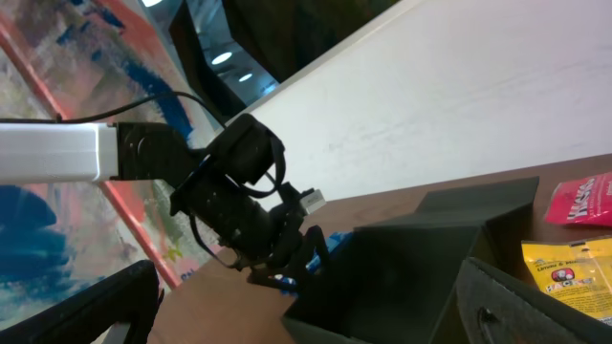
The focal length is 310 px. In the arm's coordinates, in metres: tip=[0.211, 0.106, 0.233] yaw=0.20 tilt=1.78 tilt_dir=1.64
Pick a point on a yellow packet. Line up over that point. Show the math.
Yellow packet: pixel (570, 266)
Where the gripper would land: below the image
Error right in the image ≈ 0.171 m
Error up in the image ≈ 0.187 m
Image right, in the arm's axes = (cos(yaw), sin(yaw)) = (cos(0.20), sin(0.20)) = (0.980, 0.199)
Image up, in the arm's axes = (-sin(yaw), cos(yaw)) = (-0.199, 0.980)
Move = error right × image right + error up × image up = 0.171 × (0.980, 0.199) + 0.187 × (-0.199, 0.980) = (0.130, 0.217) m
Goal = tip + move = (0.211, 0.106) + (0.130, 0.217) = (0.341, 0.323) m
Length of the move = √(0.130² + 0.217²) = 0.253 m
Lined up to begin with (within 0.02 m)? 0.253 ≥ 0.02, so no
